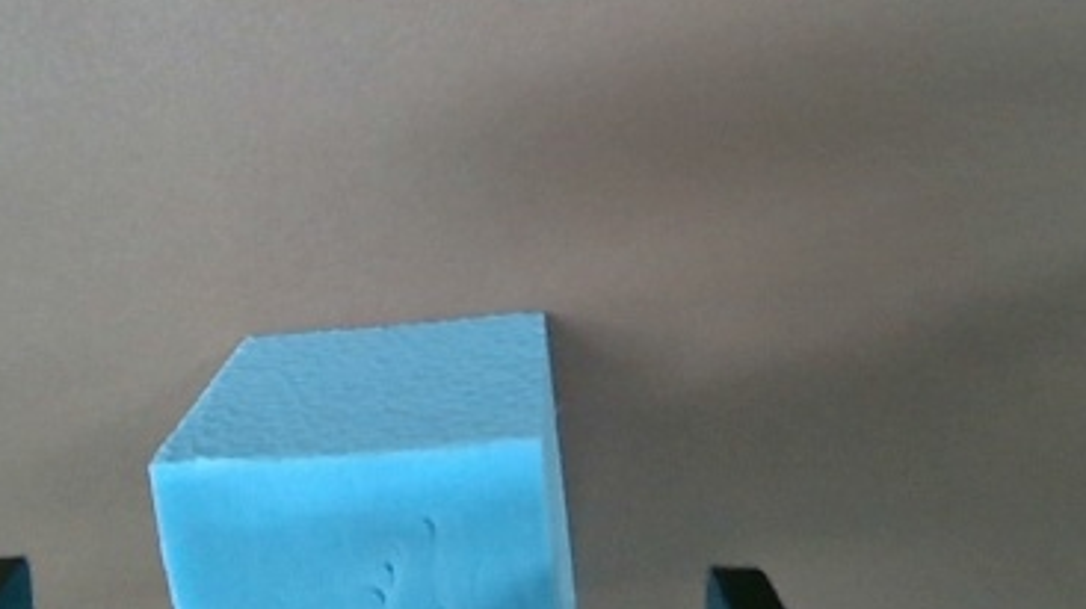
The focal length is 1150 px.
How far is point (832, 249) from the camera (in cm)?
21.3
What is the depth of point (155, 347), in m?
0.229
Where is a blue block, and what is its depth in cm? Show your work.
Pixel: (359, 492)
Endpoints: (173, 590), (568, 555)
Size in pixels = sqrt((568 - 173)**2 + (590 - 555)**2) = 397 px
True size ~ 5.8 cm
Depth = focal length * true size / size in pixels = 1150 * 5.8 / 397 = 16.8 cm
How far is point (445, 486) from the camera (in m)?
0.164
